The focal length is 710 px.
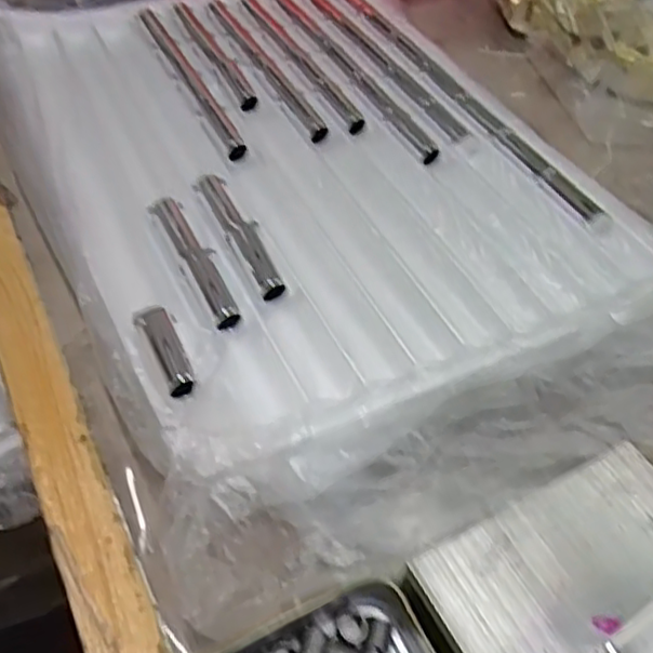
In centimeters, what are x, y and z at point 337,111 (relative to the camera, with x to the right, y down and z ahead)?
(0.8, -15.0, 49.1)

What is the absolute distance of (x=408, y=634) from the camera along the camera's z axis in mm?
299

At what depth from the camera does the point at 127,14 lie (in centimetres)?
56.9

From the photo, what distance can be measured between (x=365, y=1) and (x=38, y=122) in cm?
31.1

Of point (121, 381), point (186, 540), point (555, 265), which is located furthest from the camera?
point (555, 265)

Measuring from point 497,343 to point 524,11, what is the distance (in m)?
0.432

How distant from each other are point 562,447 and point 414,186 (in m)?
0.187

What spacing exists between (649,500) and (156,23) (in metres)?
0.505

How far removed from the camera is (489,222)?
436 mm

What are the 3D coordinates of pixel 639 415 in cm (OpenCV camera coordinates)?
(15.6, 4.4, 35.8)

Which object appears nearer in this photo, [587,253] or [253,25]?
[587,253]

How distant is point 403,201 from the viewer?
0.440 meters

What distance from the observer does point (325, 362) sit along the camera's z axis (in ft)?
1.156

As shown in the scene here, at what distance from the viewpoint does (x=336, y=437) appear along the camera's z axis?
32.0cm

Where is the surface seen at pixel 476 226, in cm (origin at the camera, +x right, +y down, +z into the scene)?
(9.2, -6.1, 43.4)

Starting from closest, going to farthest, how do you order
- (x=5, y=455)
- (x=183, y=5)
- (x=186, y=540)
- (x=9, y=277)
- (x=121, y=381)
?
(x=186, y=540) < (x=121, y=381) < (x=9, y=277) < (x=5, y=455) < (x=183, y=5)

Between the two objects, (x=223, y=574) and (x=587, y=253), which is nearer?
(x=223, y=574)

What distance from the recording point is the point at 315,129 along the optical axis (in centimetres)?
47.7

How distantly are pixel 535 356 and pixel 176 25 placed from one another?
374mm

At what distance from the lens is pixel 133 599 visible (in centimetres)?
28.4

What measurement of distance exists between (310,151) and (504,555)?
28.7 centimetres

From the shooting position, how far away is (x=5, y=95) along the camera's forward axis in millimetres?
484

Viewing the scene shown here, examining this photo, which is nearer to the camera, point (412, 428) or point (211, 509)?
point (211, 509)
